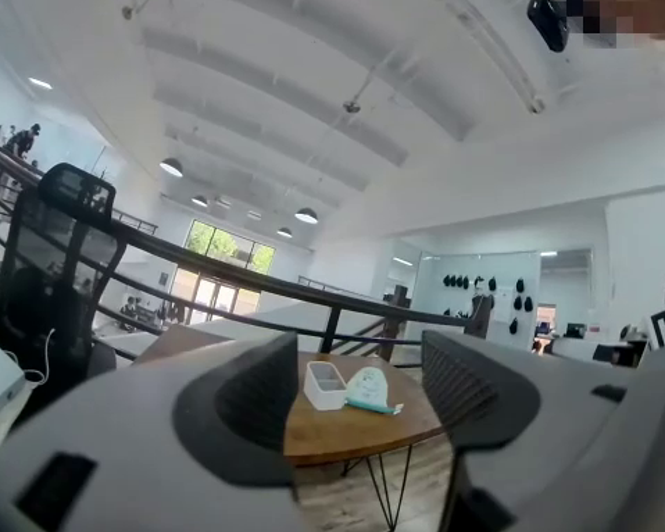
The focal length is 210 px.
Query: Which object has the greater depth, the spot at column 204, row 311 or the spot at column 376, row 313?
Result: The spot at column 376, row 313 is farther.
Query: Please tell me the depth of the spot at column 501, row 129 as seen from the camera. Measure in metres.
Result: It's about 1.83 m away.
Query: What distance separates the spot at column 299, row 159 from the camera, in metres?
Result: Around 4.46 m.
